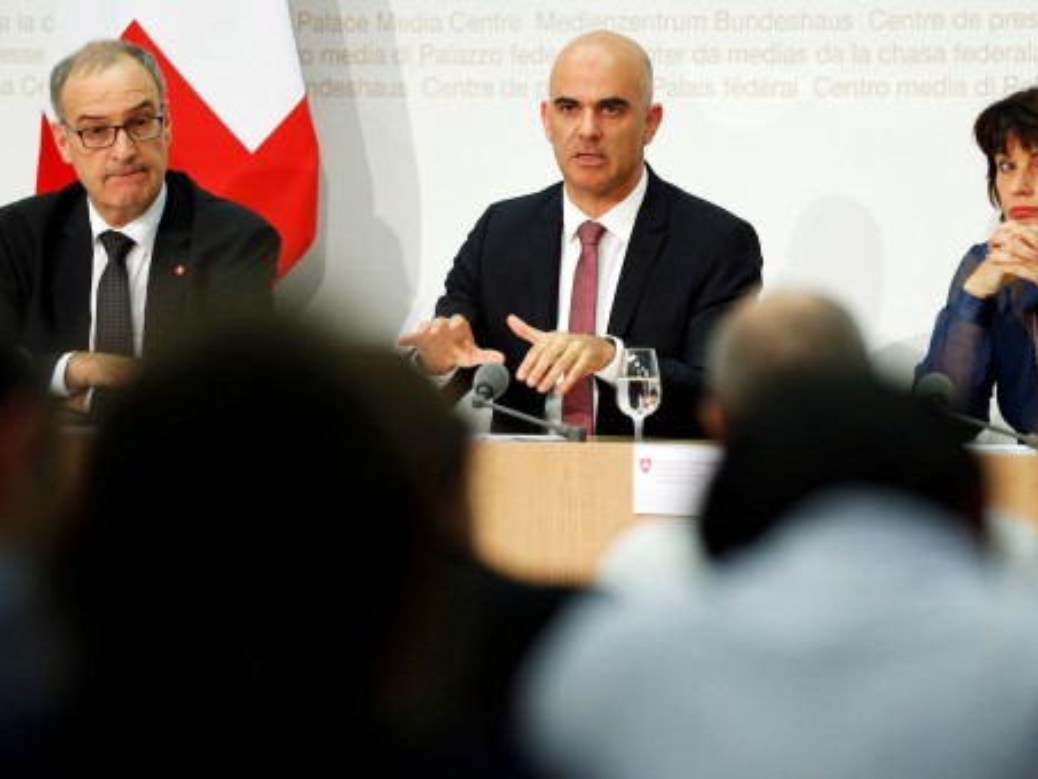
I'm about to grab the drinking glass seen at x=638, y=386. How wide is it? (Unit: feet) Use a full sentence. The drinking glass seen at x=638, y=386 has a width of 0.2 feet.
Which thing is bigger actually, the eyeglasses seen at x=111, y=131 or the drinking glass seen at x=638, y=386? Use a full sentence. Of the eyeglasses seen at x=111, y=131 and the drinking glass seen at x=638, y=386, the bigger one in real life is the eyeglasses.
How far does the eyeglasses seen at x=111, y=131 lie from the point of view of this shot? (Unit: feet) Use a full sentence. The z-distance from the camera to the eyeglasses seen at x=111, y=131 is 14.3 feet.
